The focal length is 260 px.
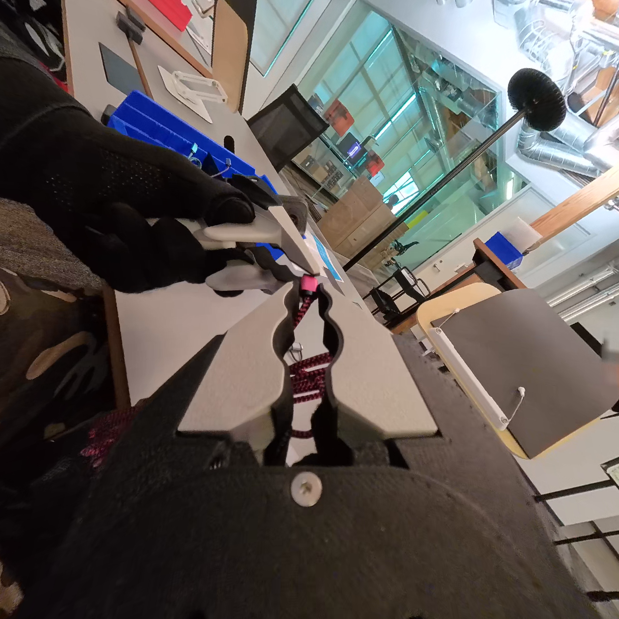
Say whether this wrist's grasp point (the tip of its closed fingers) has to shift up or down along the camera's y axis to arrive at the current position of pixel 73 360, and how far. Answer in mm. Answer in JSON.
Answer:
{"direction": "down", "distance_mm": 69}

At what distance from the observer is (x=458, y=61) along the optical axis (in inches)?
115.13

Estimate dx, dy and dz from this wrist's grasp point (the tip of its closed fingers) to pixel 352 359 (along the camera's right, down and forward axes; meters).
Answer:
(0.013, 0.031, -0.068)

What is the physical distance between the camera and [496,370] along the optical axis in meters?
0.522

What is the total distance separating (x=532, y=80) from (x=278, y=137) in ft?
4.754

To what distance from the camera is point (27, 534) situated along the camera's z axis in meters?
0.227

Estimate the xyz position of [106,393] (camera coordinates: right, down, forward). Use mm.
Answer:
(-261, 107, 333)

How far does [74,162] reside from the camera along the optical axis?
0.550 feet

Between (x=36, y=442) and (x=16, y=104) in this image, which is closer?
(x=16, y=104)

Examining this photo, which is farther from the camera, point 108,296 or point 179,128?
point 179,128

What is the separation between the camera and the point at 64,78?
1484 mm

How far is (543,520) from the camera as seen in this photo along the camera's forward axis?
305.0 centimetres

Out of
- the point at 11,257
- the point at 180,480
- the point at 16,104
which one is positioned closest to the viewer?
the point at 180,480

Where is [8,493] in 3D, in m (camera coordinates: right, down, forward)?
(-0.283, 0.172, 0.244)

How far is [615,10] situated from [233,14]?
3424 millimetres

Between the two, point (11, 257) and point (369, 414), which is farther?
point (11, 257)

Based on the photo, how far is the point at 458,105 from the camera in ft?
14.327

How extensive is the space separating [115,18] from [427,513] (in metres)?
1.553

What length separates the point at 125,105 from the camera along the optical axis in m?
0.393

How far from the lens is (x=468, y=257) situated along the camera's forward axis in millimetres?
3853

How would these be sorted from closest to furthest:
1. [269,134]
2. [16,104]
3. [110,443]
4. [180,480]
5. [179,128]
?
[180,480]
[16,104]
[110,443]
[179,128]
[269,134]

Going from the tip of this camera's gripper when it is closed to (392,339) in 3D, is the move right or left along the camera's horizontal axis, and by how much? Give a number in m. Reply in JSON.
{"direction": "right", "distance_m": 0.029}

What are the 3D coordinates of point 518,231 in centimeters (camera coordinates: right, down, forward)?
(124.3, -46.3, 154.3)

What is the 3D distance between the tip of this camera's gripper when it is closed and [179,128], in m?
0.483

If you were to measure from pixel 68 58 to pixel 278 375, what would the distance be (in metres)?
0.888

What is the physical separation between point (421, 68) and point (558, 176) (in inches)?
118.97
